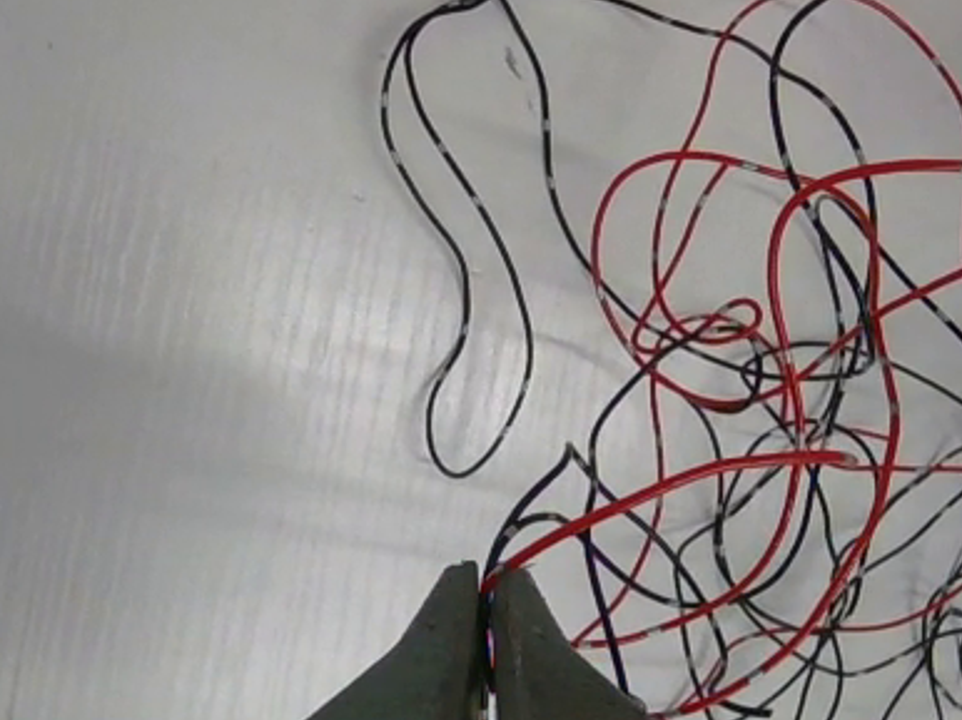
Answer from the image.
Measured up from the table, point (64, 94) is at 0.0 cm.
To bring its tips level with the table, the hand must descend 11.0 cm.
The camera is 24.6 cm above the table.
